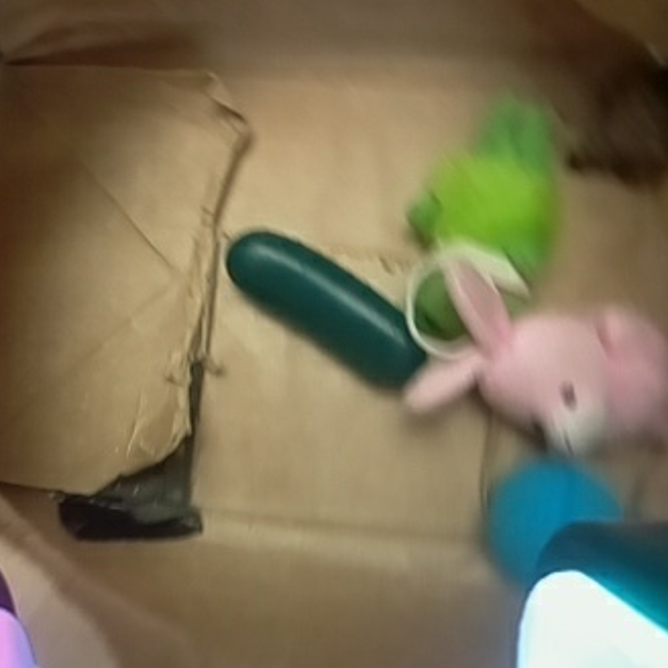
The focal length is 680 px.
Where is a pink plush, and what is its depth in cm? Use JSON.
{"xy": [595, 379], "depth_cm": 18.8}
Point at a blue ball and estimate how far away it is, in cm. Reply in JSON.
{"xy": [550, 495], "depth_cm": 19.5}
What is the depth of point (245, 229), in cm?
23.6
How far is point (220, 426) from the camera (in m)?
0.232
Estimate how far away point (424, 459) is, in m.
0.228
